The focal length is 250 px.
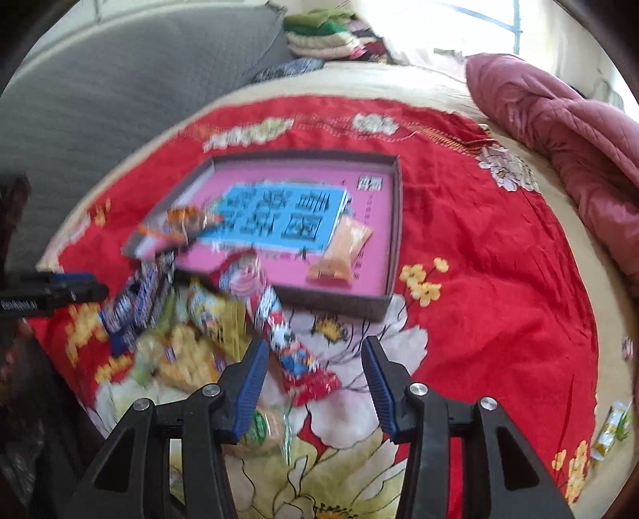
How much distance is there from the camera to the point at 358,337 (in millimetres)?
180

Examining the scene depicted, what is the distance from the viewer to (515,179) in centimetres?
29.6

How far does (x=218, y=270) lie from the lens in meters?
0.167

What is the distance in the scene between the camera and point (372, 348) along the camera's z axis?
10.5 cm

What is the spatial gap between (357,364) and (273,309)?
7.0 centimetres

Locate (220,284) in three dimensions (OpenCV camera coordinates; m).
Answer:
(-0.068, 0.003, 0.164)

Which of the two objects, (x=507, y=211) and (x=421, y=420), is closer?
(x=421, y=420)

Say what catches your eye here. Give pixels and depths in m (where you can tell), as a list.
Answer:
- long red wrapper (288,339): 0.150 m
- pale orange packet (343,249): 0.200 m
- small yellow packet (609,429)
- grey padded headboard (119,92)

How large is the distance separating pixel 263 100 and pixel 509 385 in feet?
2.673

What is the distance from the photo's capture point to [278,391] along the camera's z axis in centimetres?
15.8

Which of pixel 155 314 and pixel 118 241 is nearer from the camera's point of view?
pixel 155 314

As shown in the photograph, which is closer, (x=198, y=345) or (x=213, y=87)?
(x=198, y=345)

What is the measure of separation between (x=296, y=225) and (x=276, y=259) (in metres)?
0.050

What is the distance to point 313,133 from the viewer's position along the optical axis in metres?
0.386

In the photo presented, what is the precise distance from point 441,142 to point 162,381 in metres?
0.518

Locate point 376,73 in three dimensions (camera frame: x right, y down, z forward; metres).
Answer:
(0.285, -0.985, 0.841)

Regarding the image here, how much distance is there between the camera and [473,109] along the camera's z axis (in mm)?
538

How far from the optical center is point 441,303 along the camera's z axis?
0.184m
